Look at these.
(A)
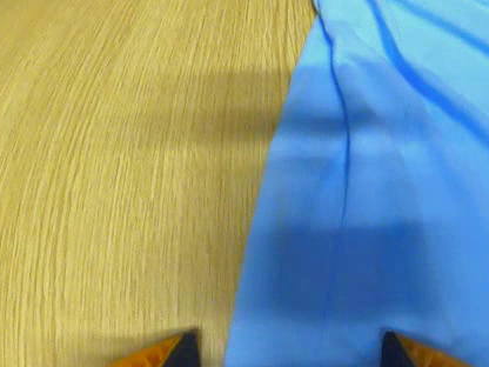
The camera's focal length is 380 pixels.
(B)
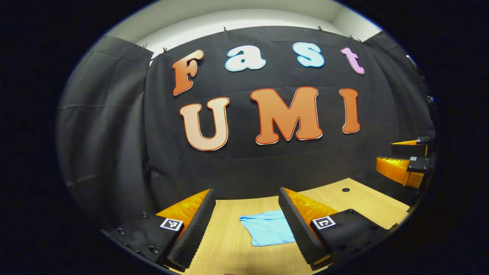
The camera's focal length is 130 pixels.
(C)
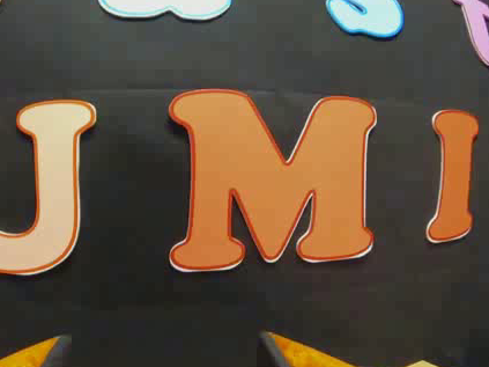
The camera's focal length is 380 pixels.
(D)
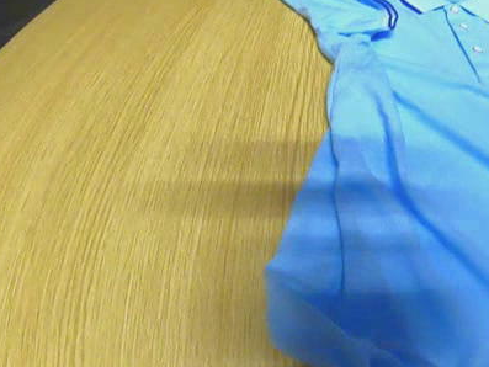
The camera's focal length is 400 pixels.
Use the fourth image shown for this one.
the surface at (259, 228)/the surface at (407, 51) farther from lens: the surface at (407, 51)
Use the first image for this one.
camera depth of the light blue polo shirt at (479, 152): 16.5 cm
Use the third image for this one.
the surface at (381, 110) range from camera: 66.4 cm
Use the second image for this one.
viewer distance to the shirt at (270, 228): 39.5 cm
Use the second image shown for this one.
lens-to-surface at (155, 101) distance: 70.9 cm
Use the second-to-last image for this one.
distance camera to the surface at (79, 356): 52.4 cm
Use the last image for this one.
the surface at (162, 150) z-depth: 27.0 cm
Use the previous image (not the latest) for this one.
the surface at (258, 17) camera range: 61.1 cm
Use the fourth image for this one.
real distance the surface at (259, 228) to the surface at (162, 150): 9.9 cm
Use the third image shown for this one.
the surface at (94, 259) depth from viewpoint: 52.5 cm
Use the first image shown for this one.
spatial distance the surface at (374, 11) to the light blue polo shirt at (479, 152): 13.2 cm
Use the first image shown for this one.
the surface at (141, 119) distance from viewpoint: 20.5 cm
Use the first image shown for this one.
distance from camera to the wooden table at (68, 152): 20.1 cm
